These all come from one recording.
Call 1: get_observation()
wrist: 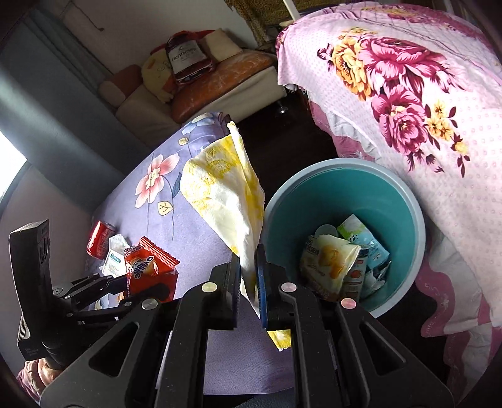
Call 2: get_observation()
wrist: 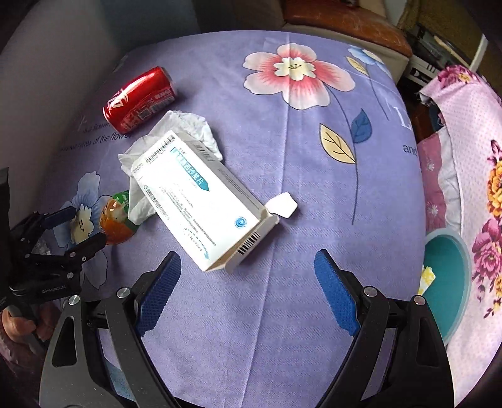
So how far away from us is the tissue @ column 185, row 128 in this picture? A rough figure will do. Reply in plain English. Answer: Around 19 cm.
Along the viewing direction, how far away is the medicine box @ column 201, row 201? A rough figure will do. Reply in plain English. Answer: That's 15 cm.
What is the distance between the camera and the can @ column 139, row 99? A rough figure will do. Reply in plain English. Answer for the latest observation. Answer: Its depth is about 18 cm.
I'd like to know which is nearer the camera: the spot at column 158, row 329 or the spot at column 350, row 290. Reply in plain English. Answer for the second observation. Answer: The spot at column 350, row 290.
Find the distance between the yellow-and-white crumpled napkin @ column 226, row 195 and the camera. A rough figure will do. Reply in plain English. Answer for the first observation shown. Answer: Its depth is about 11 cm.
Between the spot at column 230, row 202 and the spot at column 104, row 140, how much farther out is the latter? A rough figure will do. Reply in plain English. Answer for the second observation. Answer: That's about 8 cm.
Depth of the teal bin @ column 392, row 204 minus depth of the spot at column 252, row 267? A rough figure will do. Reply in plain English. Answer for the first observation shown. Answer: 13 cm, approximately.
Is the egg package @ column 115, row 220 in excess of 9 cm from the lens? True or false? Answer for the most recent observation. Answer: true
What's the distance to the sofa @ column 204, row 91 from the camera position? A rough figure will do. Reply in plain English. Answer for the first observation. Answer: I'd say 91 cm.
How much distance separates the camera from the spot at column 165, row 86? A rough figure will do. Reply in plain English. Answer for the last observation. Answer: About 19 cm.
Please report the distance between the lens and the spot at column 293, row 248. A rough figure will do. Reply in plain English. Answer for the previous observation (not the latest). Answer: Looks like 35 cm.
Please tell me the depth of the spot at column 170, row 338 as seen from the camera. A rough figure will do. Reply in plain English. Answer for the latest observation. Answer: 14 cm.
